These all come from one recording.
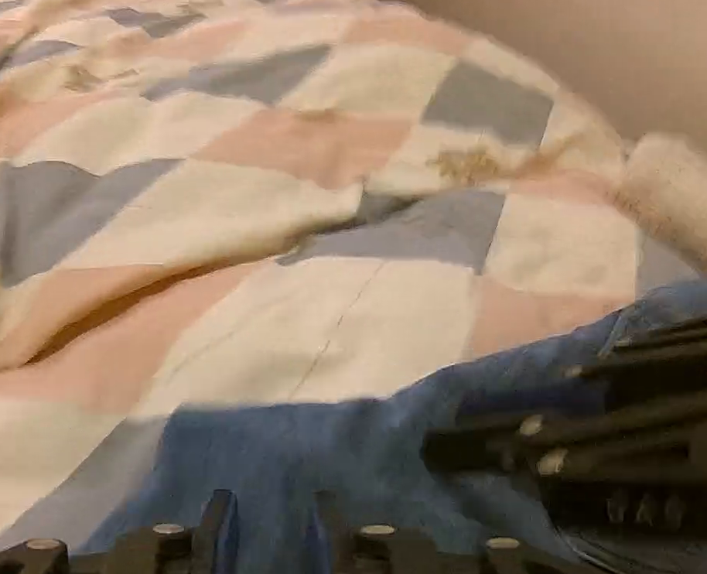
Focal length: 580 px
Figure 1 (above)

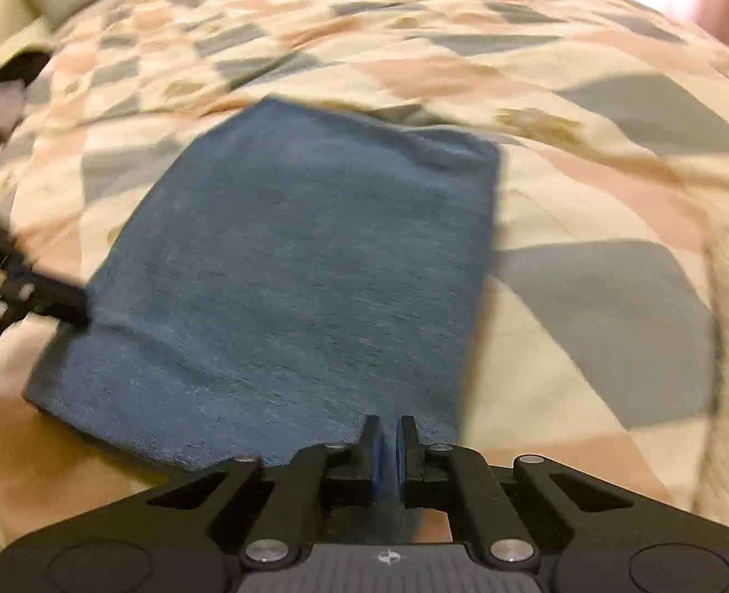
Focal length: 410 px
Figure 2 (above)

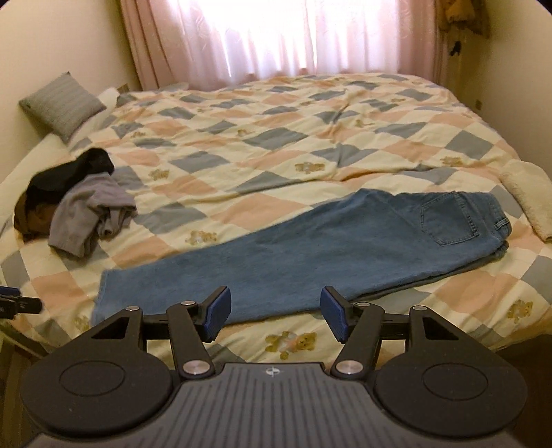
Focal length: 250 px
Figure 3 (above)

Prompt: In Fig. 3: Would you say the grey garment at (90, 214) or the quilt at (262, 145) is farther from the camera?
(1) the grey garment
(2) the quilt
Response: (2)

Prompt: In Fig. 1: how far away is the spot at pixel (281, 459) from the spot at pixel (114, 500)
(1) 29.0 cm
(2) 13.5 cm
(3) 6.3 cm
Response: (3)

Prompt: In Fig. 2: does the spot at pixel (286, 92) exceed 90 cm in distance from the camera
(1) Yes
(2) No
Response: (2)

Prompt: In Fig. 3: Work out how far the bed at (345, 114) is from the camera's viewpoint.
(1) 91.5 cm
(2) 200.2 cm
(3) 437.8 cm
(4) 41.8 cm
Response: (1)

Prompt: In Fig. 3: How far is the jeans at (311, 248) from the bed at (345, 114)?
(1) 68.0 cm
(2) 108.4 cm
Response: (1)

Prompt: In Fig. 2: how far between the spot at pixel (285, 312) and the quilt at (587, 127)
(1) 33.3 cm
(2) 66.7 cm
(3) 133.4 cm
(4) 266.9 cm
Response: (1)

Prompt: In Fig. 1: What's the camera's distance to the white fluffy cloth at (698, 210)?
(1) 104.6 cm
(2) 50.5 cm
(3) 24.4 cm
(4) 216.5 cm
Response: (2)

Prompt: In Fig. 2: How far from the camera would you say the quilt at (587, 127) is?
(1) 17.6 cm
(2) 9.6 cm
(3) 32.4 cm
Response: (3)

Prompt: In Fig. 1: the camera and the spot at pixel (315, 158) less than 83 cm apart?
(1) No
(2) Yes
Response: (2)

